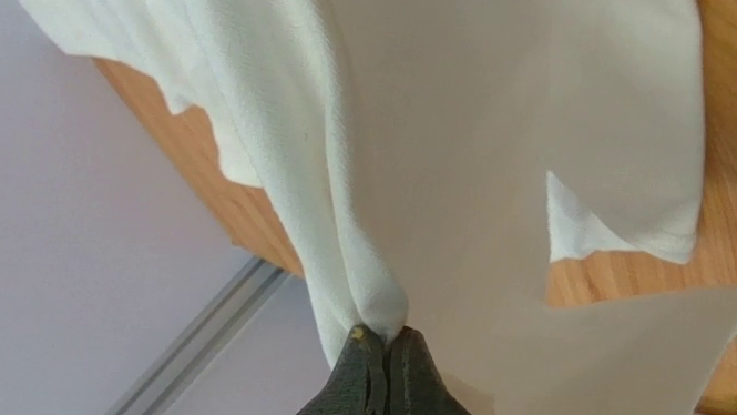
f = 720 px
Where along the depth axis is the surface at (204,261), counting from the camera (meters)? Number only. 0.740
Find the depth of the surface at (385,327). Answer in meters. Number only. 0.134
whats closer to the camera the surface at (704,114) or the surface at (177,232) surface at (704,114)
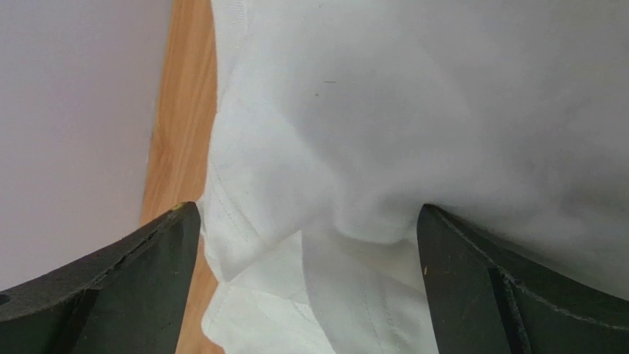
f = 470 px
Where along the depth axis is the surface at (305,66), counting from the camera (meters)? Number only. 0.145
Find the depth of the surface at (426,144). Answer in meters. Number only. 0.133
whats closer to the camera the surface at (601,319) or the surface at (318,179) surface at (601,319)
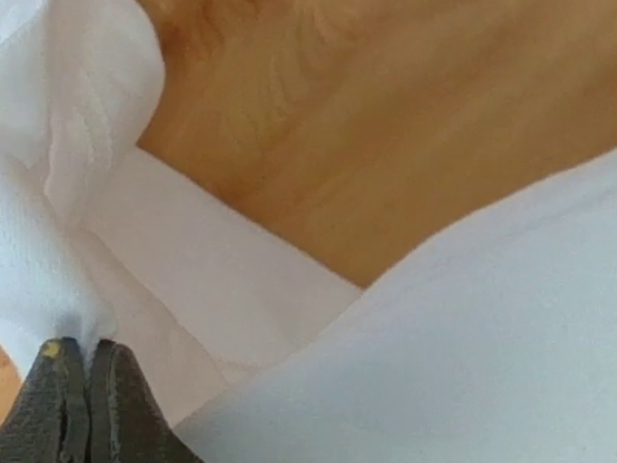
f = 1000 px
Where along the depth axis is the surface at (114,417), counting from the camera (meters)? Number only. 0.107
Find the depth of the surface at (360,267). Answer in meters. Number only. 0.228
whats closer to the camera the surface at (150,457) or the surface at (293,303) surface at (150,457)
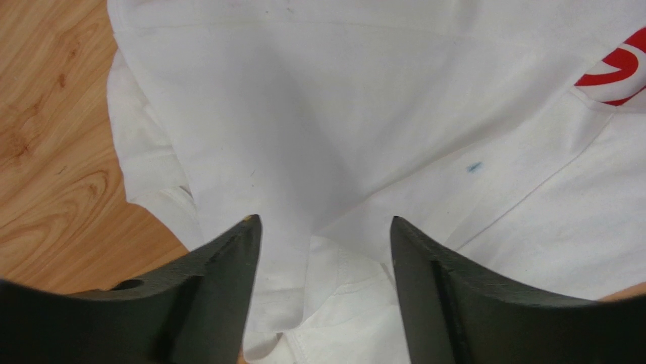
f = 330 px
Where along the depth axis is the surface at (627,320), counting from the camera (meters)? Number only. 0.036
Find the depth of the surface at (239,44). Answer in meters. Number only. 0.198
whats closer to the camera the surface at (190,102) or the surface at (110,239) surface at (190,102)
